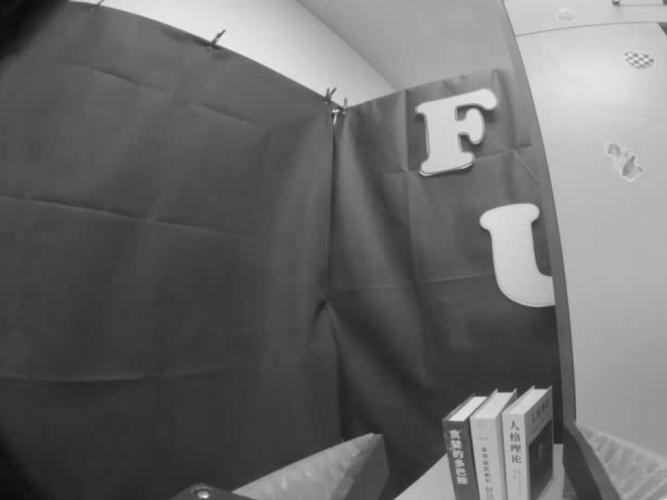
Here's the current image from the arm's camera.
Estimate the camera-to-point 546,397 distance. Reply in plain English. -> Point 546,397 sits 533 millimeters from the camera.
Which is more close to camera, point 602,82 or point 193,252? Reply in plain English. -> Of point 602,82 and point 193,252, nearest the camera position is point 602,82.
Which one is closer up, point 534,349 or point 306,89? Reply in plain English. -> When point 534,349 and point 306,89 are compared by distance to the camera, the closer is point 534,349.
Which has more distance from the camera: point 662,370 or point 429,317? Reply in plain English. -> Measured from the camera, the farther of point 429,317 and point 662,370 is point 429,317.
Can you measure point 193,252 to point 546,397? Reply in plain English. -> From point 193,252 to point 546,397 it is 927 millimeters.
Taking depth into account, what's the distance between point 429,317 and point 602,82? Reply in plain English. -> The distance from point 429,317 to point 602,82 is 918 millimeters.
